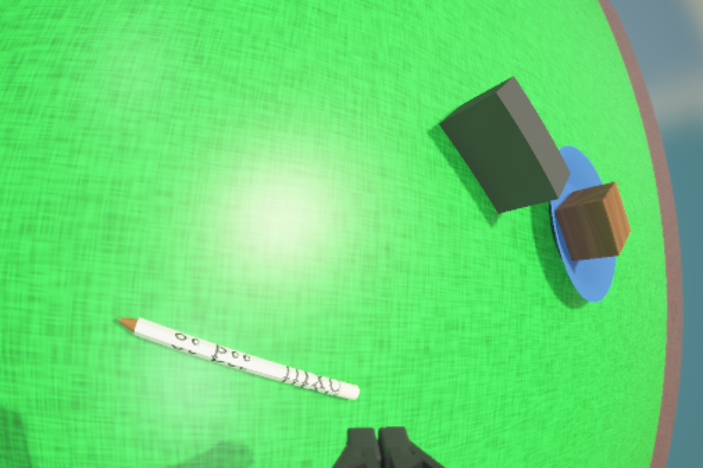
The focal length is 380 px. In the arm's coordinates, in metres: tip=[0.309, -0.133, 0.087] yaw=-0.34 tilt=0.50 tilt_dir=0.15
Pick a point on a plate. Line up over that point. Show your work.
Plate: at (585, 271)
Going straight down, the gripper lands at: (288, 393)
Gap right in the image: about 0.303 m
Gap up in the image: about 0.079 m
Image right, in the arm's axes = (cos(yaw), sin(yaw)) = (cos(-0.34), sin(-0.34)) = (0.943, -0.333)
Image up, in the arm's axes = (-sin(yaw), cos(yaw)) = (0.333, 0.943)
Move = gap right * image right + gap up * image up = 0.303 * (0.943, -0.333) + 0.079 * (0.333, 0.943) = (0.312, -0.026) m
Target = tip + move = (0.309, -0.133) + (0.312, -0.026) = (0.621, -0.159) m
Length of the move = sqrt(0.312^2 + (-0.026)^2) = 0.313 m
Lined up to begin with (within 0.02 m)? 0.313 >= 0.02, so no
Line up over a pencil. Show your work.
Pencil: at (236, 358)
Going straight down, the gripper lands at: (288, 393)
Gap right in the image: about -0.027 m
Gap up in the image: about 0.019 m
Image right, in the arm's axes = (cos(yaw), sin(yaw)) = (cos(-0.34), sin(-0.34)) = (0.943, -0.333)
Image up, in the arm's axes = (-sin(yaw), cos(yaw)) = (0.333, 0.943)
Move = gap right * image right + gap up * image up = -0.027 * (0.943, -0.333) + 0.019 * (0.333, 0.943) = (-0.019, 0.027) m
Target = tip + move = (0.309, -0.133) + (-0.019, 0.027) = (0.290, -0.106) m
Length of the move = sqrt((-0.019)^2 + 0.027^2) = 0.033 m
Lined up to begin with (within 0.02 m)? 0.033 >= 0.02, so no
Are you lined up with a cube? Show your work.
Cube: at (593, 222)
Going straight down, the gripper lands at: (288, 393)
Gap right in the image: about 0.253 m
Gap up in the image: about 0.114 m
Image right, in the arm's axes = (cos(yaw), sin(yaw)) = (cos(-0.34), sin(-0.34)) = (0.943, -0.333)
Image up, in the arm's axes = (-sin(yaw), cos(yaw)) = (0.333, 0.943)
Move = gap right * image right + gap up * image up = 0.253 * (0.943, -0.333) + 0.114 * (0.333, 0.943) = (0.277, 0.023) m
Target = tip + move = (0.309, -0.133) + (0.277, 0.023) = (0.586, -0.110) m
Length of the move = sqrt(0.277^2 + 0.023^2) = 0.278 m
Lined up (within 0.02 m)? 0.278 >= 0.02, so no
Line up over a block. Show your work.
Block: at (507, 147)
Going straight down, the gripper lands at: (288, 393)
Gap right in the image: about 0.132 m
Gap up in the image: about 0.146 m
Image right, in the arm's axes = (cos(yaw), sin(yaw)) = (cos(-0.34), sin(-0.34)) = (0.943, -0.333)
Image up, in the arm's axes = (-sin(yaw), cos(yaw)) = (0.333, 0.943)
Move = gap right * image right + gap up * image up = 0.132 * (0.943, -0.333) + 0.146 * (0.333, 0.943) = (0.173, 0.094) m
Target = tip + move = (0.309, -0.133) + (0.173, 0.094) = (0.482, -0.039) m
Length of the move = sqrt(0.173^2 + 0.094^2) = 0.197 m
Lined up to begin with (within 0.02 m)? 0.197 >= 0.02, so no
